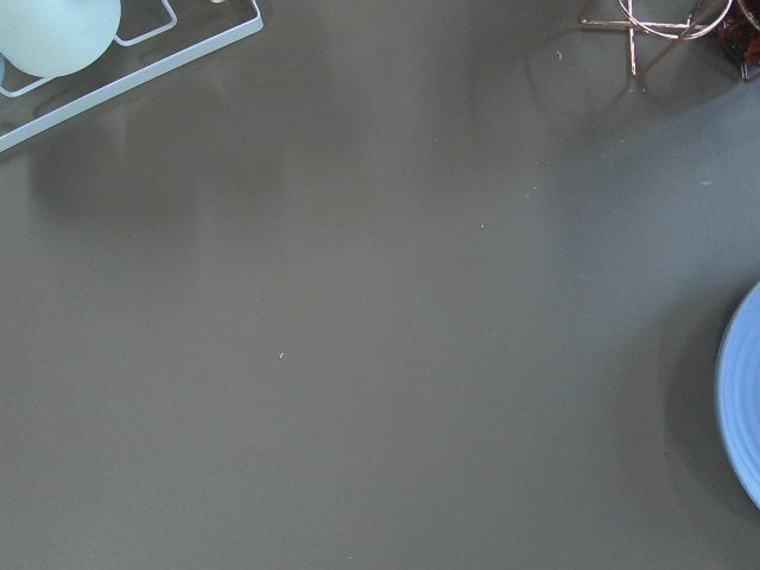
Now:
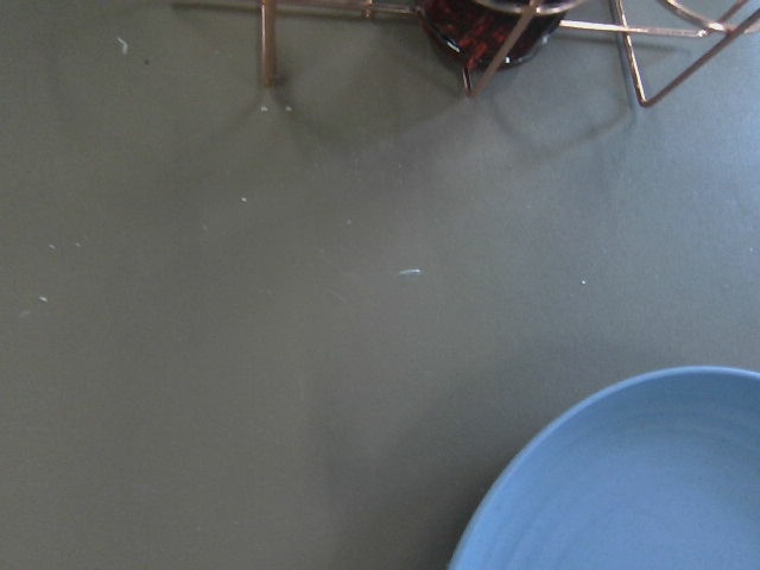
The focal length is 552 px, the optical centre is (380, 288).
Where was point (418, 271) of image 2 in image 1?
[711, 182]
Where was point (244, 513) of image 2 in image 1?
[626, 293]
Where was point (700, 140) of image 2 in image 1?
out of view
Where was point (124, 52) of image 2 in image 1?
[560, 59]
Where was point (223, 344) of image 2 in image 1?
[614, 214]
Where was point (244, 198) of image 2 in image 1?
[622, 140]
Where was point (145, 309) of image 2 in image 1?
[578, 195]
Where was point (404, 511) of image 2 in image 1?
[700, 301]
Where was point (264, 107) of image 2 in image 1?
[630, 89]
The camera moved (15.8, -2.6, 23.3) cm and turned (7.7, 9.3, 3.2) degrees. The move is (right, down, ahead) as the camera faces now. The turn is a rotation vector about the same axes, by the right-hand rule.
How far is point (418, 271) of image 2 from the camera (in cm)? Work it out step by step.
In image 1: (711, 182)
Lens distortion: small
Without the rotation = (711, 182) rotated by (-7.7, -9.3, -3.2) degrees = (591, 248)
Shift in x = 591 - 418 = 173 px
Pixels from centre = 591 - 380 = 211 px
Depth = (focal length × move right - pixels from centre × move ahead) / shift = (552 × 15.8 - 211 × 23.3) / 173 = (8721.6 - 4916.3) / 173 = 3805.3 / 173 = 22.0 cm
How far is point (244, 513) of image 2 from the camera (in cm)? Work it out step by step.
In image 1: (626, 293)
Lens distortion: small
Without the rotation = (626, 293) rotated by (-7.7, -9.3, -3.2) degrees = (528, 355)
Shift in x = 528 - 244 = 284 px
Pixels from centre = 528 - 380 = 148 px
Depth = (focal length × move right - pixels from centre × move ahead) / shift = (552 × 15.8 - 148 × 23.3) / 284 = (8721.6 - 3448.4) / 284 = 5273.2 / 284 = 18.6 cm
